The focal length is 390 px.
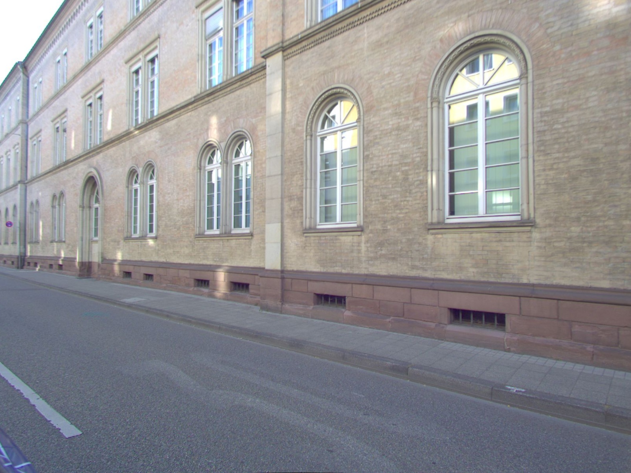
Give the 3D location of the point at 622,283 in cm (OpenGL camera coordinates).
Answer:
(370, -55, -487)

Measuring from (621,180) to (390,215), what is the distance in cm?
321

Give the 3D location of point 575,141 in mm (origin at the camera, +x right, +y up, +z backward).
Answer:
(3378, 1207, -5241)

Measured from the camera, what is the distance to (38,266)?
23977 mm

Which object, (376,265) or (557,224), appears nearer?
(557,224)

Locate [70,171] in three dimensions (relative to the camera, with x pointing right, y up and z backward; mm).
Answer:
(-13043, 3351, -20463)

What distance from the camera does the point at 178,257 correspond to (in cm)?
1251

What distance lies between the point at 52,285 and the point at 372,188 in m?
14.8

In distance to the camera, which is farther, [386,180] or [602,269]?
[386,180]

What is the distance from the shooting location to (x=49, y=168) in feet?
76.1

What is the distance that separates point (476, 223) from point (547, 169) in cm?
114

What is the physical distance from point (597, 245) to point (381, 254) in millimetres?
3138

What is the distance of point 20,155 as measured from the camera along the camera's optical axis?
26.9m

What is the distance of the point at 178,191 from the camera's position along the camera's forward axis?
41.6 ft

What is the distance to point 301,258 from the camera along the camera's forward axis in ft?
27.9

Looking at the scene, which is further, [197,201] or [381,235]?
[197,201]

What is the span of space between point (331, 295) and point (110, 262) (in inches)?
490

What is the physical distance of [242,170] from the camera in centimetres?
1075

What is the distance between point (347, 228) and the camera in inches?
300

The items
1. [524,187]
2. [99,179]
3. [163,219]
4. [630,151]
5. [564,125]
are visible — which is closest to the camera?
[630,151]

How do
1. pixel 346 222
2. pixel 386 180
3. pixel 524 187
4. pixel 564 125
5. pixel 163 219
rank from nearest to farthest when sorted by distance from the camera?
pixel 564 125
pixel 524 187
pixel 386 180
pixel 346 222
pixel 163 219

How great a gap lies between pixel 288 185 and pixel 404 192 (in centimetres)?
291

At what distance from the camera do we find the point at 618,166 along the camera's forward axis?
4.92m
